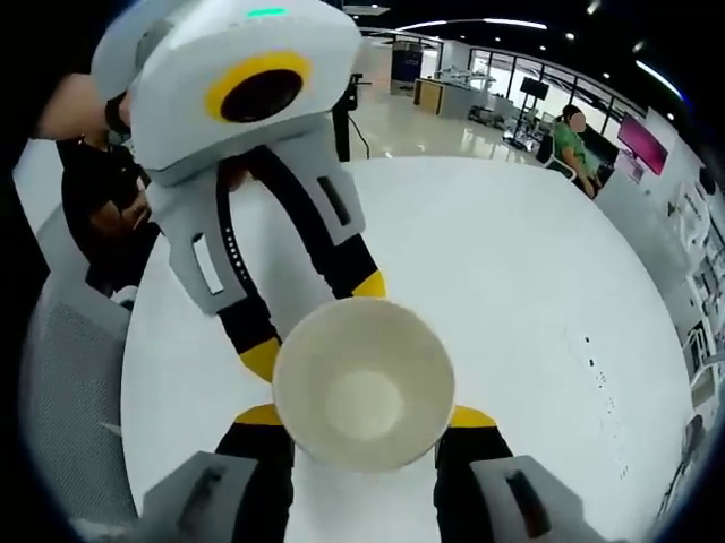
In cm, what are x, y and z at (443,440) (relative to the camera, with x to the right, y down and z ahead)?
(3.0, 5.8, 7.3)

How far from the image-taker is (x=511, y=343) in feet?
0.712

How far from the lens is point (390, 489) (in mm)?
141

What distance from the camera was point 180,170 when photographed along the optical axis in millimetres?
63

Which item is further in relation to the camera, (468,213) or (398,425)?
(468,213)

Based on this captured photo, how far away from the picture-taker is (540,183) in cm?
47.0

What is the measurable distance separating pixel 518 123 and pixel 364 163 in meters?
4.301

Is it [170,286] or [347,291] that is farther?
[170,286]

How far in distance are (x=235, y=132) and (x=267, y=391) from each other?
0.656 feet

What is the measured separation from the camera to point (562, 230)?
349 mm

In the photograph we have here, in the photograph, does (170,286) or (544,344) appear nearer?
(544,344)

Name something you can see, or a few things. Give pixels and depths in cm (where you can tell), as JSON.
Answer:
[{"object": "round white worktop", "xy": [532, 282], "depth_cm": 26.7}, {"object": "white paper cup", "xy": [364, 382], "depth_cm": 9.1}, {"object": "grey chair", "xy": [62, 396]}]

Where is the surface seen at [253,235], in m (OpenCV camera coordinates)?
(-0.156, -0.074, 0.307)

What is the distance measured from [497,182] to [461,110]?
4.319m

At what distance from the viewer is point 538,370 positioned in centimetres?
19.7

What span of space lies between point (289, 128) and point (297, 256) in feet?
0.687

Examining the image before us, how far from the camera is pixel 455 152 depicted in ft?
7.475

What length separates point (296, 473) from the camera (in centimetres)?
14.7
